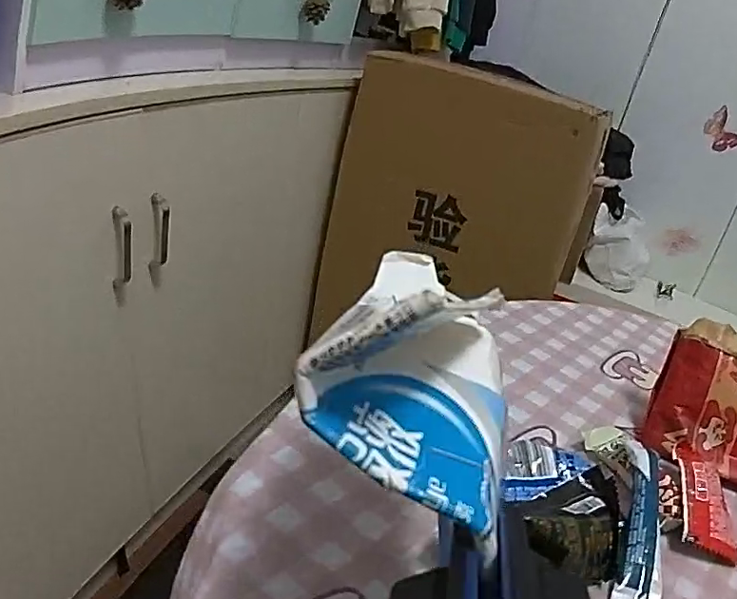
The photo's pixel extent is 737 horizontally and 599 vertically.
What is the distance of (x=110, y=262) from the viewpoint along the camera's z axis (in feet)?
2.242

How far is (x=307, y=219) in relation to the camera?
44.14 inches

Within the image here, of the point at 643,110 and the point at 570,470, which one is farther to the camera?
the point at 643,110

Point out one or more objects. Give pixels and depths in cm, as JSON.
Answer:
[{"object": "red snack bag", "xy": [734, 412], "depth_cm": 27.6}, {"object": "round pink checked table", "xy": [306, 507], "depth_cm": 22.1}, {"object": "cardboard box", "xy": [468, 193], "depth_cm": 102.2}, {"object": "small red wrapper", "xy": [706, 507], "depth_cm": 22.9}]

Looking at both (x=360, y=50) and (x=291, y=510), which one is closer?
(x=291, y=510)

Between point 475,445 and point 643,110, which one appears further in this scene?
point 643,110

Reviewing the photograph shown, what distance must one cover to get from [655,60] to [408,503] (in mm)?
1573

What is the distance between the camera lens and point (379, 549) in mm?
208

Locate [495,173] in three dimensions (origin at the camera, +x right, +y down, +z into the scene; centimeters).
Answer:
(21.5, -22.3, 98.9)

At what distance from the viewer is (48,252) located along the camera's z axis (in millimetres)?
583

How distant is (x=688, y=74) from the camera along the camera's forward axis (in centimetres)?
135.8

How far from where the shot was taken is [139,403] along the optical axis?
82.2cm

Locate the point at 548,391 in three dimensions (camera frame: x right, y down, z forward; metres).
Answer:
(0.105, 0.053, 0.330)

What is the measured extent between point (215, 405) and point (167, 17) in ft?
2.172

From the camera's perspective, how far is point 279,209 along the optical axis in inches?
39.80

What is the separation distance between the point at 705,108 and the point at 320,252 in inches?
43.62

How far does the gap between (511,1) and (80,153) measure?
128.5cm

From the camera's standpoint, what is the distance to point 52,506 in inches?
26.92
